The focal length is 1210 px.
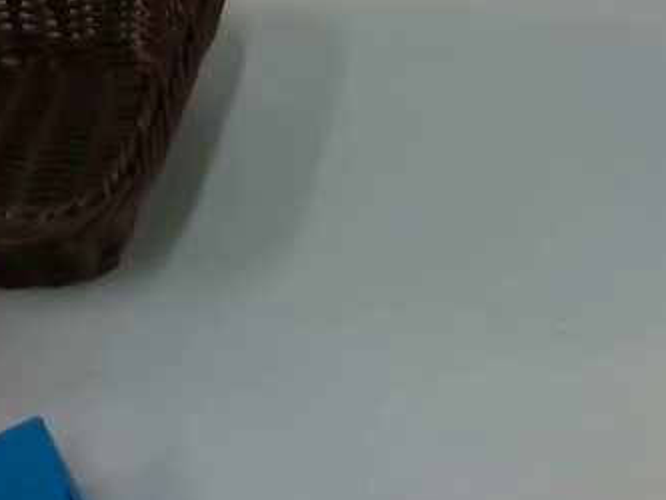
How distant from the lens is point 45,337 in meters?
0.511

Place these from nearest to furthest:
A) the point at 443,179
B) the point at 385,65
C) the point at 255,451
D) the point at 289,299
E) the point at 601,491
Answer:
1. the point at 601,491
2. the point at 255,451
3. the point at 289,299
4. the point at 443,179
5. the point at 385,65

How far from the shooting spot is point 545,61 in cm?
59.3

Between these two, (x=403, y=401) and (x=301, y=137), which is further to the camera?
(x=301, y=137)

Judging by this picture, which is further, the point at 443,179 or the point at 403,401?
the point at 443,179

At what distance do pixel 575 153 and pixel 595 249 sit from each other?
59mm

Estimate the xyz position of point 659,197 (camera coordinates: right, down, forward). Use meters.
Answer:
(0.141, -0.023, 0.525)

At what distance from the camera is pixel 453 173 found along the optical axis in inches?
21.60

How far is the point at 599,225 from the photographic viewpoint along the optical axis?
1.699 ft

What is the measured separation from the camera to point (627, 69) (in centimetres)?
58.3

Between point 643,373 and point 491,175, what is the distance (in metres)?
0.124

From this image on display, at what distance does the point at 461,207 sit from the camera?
0.534 meters

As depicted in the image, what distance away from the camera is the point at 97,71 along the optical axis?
1.979ft

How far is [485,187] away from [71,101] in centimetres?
20.2

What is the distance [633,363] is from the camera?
1.534ft

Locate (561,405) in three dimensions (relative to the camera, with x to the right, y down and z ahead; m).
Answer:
(0.087, 0.059, 0.458)

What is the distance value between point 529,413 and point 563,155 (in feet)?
0.465

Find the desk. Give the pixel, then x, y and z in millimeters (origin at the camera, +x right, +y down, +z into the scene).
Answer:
(651, 191), at (138, -26, 528)
